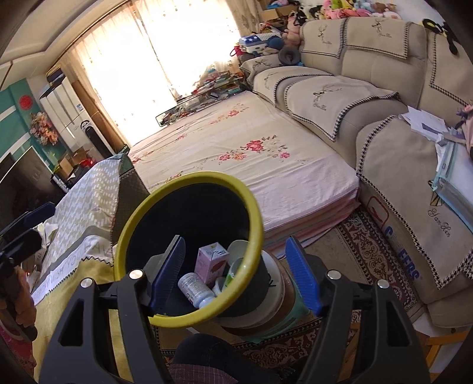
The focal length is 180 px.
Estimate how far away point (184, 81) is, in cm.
217.2
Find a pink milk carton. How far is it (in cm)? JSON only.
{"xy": [212, 256], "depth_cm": 34.0}
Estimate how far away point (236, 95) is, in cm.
207.1
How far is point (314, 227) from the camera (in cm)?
76.5
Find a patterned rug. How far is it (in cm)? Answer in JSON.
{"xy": [355, 248], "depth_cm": 68.4}
